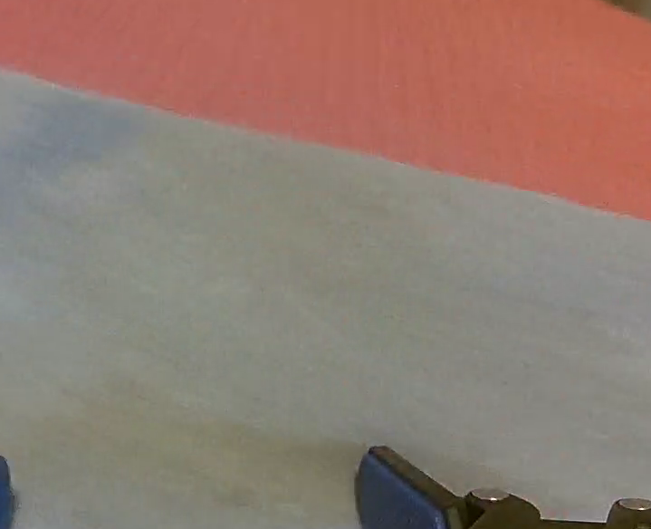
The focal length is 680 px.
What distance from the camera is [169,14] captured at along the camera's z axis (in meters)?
0.395

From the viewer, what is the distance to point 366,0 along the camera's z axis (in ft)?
1.444

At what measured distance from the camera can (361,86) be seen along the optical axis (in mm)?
342

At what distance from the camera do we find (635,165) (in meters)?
0.323

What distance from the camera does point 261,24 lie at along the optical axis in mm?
394

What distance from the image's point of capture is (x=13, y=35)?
0.363m

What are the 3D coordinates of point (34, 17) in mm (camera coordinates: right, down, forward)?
(-177, -161, 385)

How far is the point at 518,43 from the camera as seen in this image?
0.418 metres

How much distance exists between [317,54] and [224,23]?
6.7 cm

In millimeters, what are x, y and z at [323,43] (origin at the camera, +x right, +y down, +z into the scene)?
(2, -126, 380)

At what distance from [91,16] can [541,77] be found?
0.907 ft

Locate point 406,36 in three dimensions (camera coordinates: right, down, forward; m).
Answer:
(0.054, -0.138, 0.400)

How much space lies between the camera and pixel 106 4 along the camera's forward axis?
406mm

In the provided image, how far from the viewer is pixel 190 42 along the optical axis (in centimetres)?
36.6

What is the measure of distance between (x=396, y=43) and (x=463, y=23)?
0.072 metres
